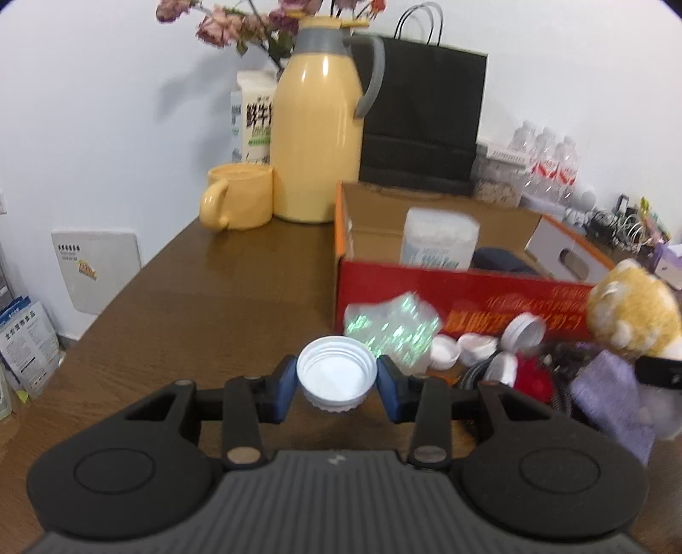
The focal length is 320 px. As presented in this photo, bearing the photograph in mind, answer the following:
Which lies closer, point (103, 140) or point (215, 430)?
point (215, 430)

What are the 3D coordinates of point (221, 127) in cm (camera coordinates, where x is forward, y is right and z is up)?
(62.5, -26.5, 35.7)

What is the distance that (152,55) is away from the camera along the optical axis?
1.709ft

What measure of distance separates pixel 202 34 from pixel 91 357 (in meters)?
0.459

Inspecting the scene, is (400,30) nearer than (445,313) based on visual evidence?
No

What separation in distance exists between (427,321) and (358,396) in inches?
3.26

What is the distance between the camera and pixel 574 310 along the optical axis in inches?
9.42

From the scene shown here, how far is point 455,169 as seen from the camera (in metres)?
0.548

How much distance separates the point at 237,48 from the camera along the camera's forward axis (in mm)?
397

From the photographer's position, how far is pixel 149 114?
0.601 metres

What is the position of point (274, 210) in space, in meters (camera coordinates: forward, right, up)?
(0.472, -0.098, 0.113)

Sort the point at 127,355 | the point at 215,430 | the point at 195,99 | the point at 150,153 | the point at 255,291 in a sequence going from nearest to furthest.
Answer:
the point at 215,430 < the point at 127,355 < the point at 255,291 < the point at 195,99 < the point at 150,153

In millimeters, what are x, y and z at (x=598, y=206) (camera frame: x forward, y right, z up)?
(660, 739, 223)

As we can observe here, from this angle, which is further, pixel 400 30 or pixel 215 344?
pixel 400 30

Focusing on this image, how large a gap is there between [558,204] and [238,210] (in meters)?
0.654

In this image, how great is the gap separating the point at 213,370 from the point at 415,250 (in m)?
0.191

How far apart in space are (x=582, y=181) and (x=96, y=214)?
1349 mm

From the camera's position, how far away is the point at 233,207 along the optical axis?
40.9 centimetres

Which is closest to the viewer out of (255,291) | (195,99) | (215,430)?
(215,430)

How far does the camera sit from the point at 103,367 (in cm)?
19.5

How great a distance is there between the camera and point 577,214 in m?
0.633

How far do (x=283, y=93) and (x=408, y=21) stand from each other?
0.379 meters

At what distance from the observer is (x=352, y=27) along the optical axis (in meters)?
0.340
